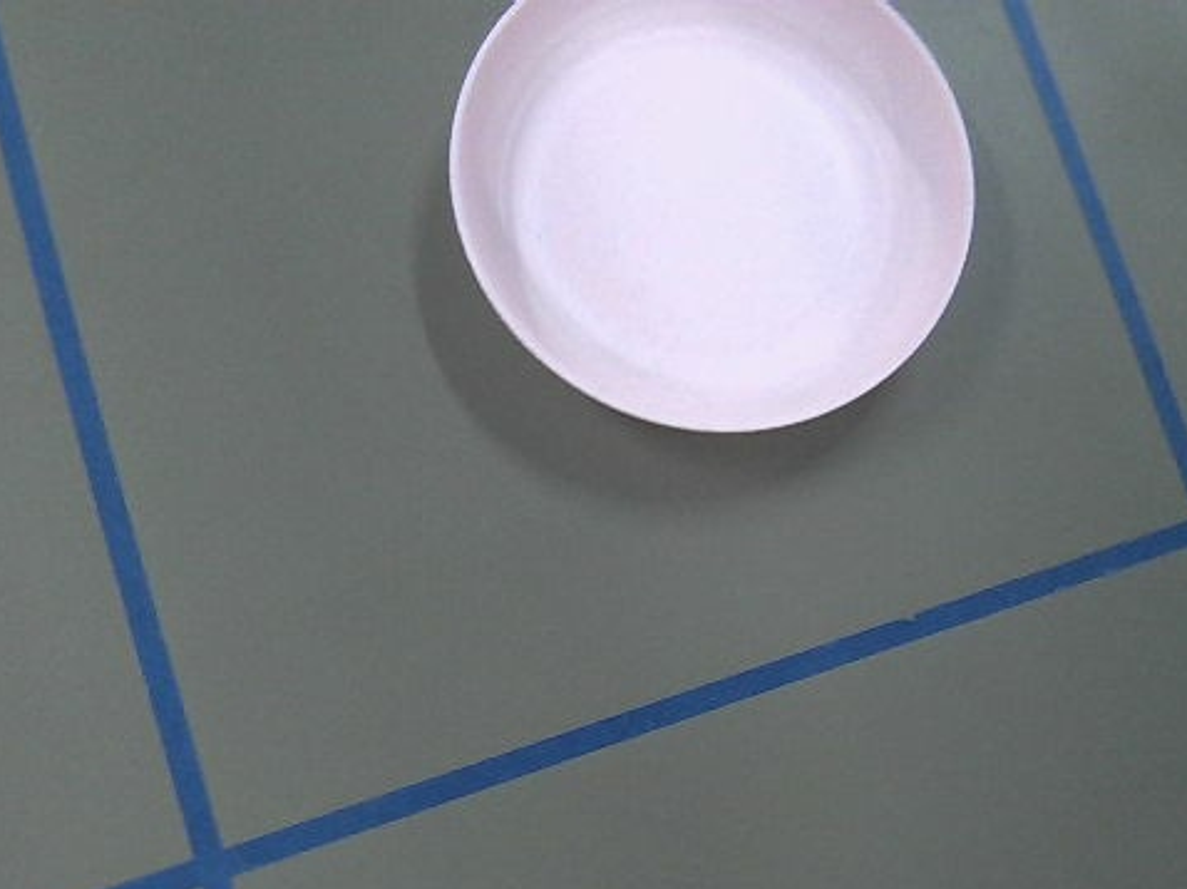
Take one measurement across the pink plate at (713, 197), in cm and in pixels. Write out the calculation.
Actual span ≈ 19.7 cm
Edges: (458, 216), (972, 216)
Span in pixels = 972 − 458 = 514 px
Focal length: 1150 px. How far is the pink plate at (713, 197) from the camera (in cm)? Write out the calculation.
Depth = focal length × actual span / span in pixels = 1150 × 19.7 / 514 = 44.1 cm
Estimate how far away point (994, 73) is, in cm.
48.7
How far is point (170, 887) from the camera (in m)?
0.401
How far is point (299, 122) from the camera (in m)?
0.445
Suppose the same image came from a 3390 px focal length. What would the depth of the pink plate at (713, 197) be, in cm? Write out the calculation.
Depth = focal length × actual span / span in pixels = 3390 × 19.7 / 514 = 129.9 cm
